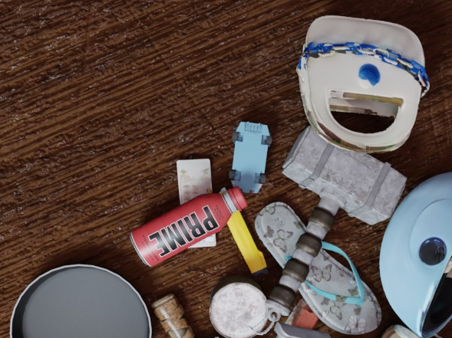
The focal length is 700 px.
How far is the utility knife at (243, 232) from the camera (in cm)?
111.0
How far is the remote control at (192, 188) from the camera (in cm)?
109.3
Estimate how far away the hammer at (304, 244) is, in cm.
105.9
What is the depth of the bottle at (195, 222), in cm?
105.8
